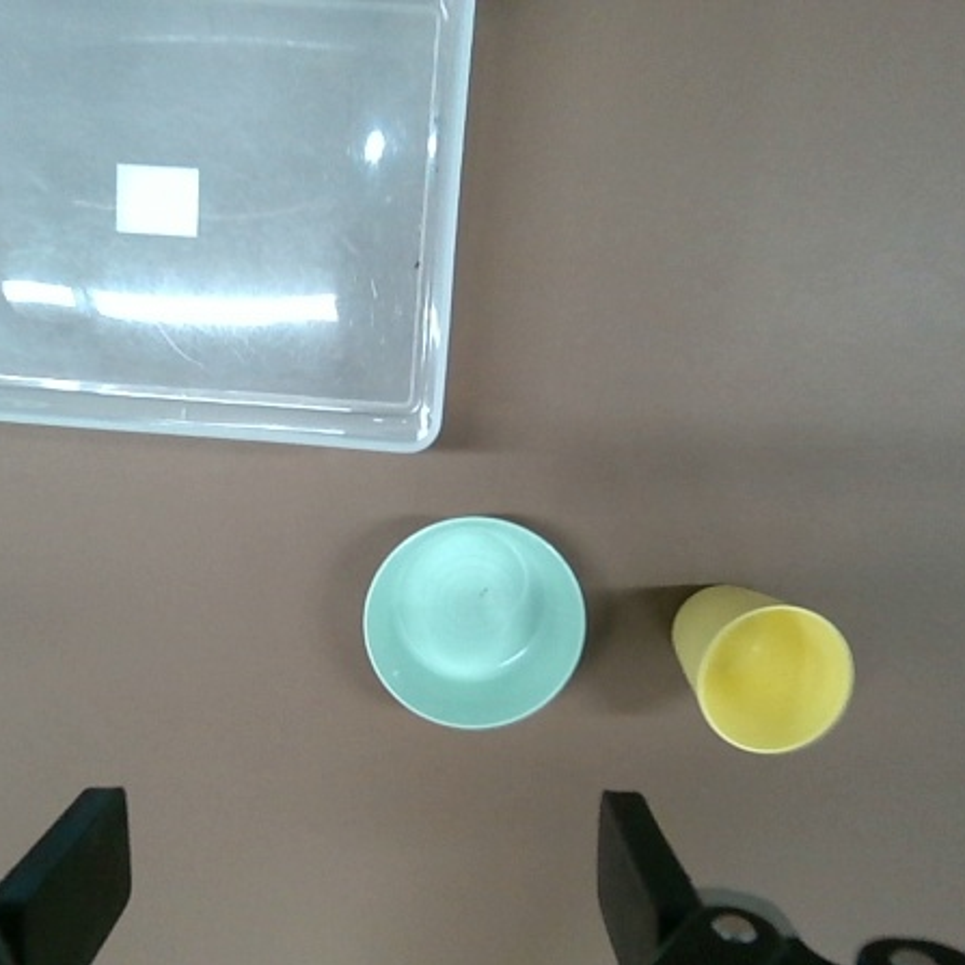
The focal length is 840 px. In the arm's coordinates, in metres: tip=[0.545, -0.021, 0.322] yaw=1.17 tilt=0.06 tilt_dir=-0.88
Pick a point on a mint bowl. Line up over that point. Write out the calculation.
Mint bowl: pixel (476, 622)
Where the gripper would land: (413, 552)
Error right in the image: about 0.036 m
Error up in the image: about -0.043 m
Image right, in the arm's axes = (cos(yaw), sin(yaw)) = (cos(1.17), sin(1.17)) = (0.390, 0.921)
Image up, in the arm's axes = (-sin(yaw), cos(yaw)) = (-0.921, 0.390)
Move = error right * image right + error up * image up = 0.036 * (0.390, 0.921) + (-0.043) * (-0.921, 0.390) = (0.054, 0.016) m
New position = tip + move = (0.545, -0.021) + (0.054, 0.016) = (0.599, -0.005) m
Length of the move = sqrt(0.054^2 + 0.016^2) = 0.056 m
Already lined up (within 0.02 m)? 0.056 >= 0.02, so no
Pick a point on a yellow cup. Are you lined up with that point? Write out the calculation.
Yellow cup: pixel (767, 668)
Where the gripper would land: (413, 552)
Error right in the image: about 0.201 m
Error up in the image: about -0.067 m
Image right, in the arm's axes = (cos(yaw), sin(yaw)) = (cos(1.17), sin(1.17)) = (0.390, 0.921)
Image up, in the arm's axes = (-sin(yaw), cos(yaw)) = (-0.921, 0.390)
Move = error right * image right + error up * image up = 0.201 * (0.390, 0.921) + (-0.067) * (-0.921, 0.390) = (0.140, 0.159) m
New position = tip + move = (0.545, -0.021) + (0.140, 0.159) = (0.685, 0.138) m
Length of the move = sqrt(0.140^2 + 0.159^2) = 0.212 m
Lined up (within 0.02 m)? 0.212 >= 0.02, so no
